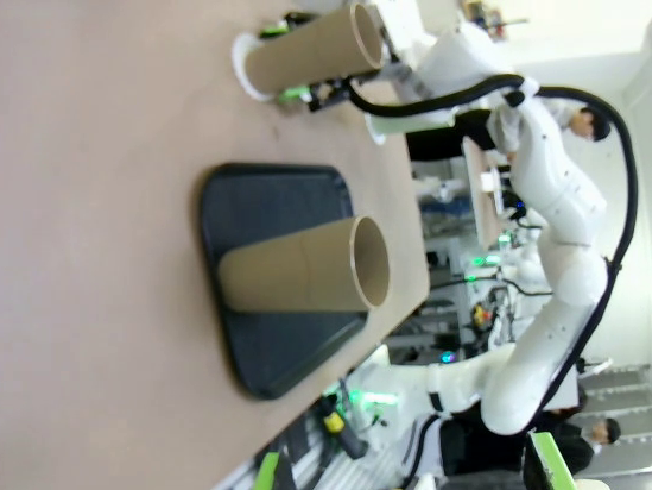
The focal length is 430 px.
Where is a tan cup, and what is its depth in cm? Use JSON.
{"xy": [303, 274], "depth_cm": 36.5}
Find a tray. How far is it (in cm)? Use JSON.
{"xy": [273, 202], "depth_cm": 51.7}
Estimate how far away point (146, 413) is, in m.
0.321
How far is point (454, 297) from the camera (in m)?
2.248
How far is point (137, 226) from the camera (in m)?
0.331
